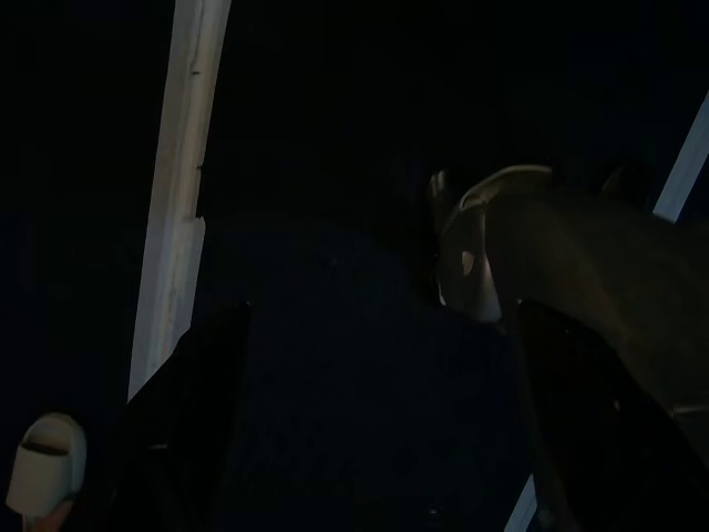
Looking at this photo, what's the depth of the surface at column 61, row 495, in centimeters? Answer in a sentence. The depth of the surface at column 61, row 495 is 60.5 cm.
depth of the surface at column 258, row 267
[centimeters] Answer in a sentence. From the viewpoint of this photo, the surface at column 258, row 267 is 60.6 cm away.
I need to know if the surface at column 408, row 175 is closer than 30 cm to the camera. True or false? false
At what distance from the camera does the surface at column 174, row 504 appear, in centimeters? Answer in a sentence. The photo places the surface at column 174, row 504 at a depth of 6.6 cm.
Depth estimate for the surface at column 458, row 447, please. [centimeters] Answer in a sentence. The distance from the camera to the surface at column 458, row 447 is 67.5 cm.
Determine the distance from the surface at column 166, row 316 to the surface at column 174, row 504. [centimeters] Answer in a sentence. distance from the surface at column 166, row 316 to the surface at column 174, row 504 is roughly 57.8 cm
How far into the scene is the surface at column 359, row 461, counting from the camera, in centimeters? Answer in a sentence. In camera coordinates, the surface at column 359, row 461 has a depth of 67.5 cm.
